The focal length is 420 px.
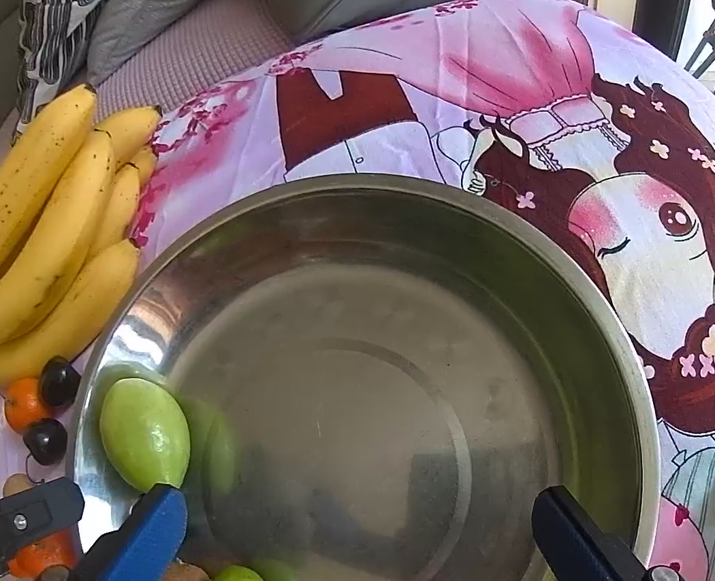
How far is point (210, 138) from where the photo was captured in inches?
10.63

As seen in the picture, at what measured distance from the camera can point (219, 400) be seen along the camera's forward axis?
175 mm

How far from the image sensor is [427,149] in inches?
8.31

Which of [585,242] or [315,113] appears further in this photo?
[315,113]

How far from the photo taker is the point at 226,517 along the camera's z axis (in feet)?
0.49

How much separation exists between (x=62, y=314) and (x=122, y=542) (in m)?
0.19

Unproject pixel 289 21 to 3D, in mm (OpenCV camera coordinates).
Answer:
(-60, -247, 319)

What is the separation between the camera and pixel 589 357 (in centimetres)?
12.2

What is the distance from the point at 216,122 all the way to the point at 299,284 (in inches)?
6.70

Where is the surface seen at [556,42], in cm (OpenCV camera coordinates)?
(13.5, -17.9, 23.1)

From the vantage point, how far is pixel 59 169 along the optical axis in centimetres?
18.4

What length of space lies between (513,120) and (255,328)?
174 millimetres

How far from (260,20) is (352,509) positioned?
43.0cm

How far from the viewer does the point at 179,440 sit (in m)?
0.15

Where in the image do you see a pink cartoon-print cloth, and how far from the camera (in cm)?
(585, 110), 19.7 cm

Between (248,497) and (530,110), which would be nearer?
(248,497)

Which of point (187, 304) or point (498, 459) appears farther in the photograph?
point (187, 304)

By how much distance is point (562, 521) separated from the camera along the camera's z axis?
0.259 ft
